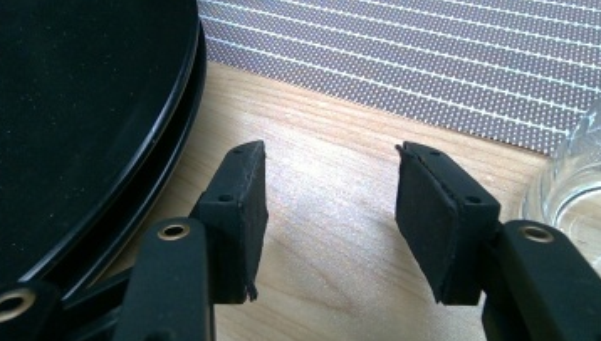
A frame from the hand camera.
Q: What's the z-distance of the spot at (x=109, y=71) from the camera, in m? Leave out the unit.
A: 0.14
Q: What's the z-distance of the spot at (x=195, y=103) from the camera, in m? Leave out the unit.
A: 0.11
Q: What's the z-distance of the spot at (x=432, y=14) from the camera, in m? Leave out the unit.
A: 0.17
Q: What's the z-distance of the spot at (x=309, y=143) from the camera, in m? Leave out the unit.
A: 0.13
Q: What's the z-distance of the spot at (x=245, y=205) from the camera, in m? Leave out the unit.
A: 0.07
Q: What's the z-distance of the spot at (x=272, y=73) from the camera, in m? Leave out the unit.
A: 0.16
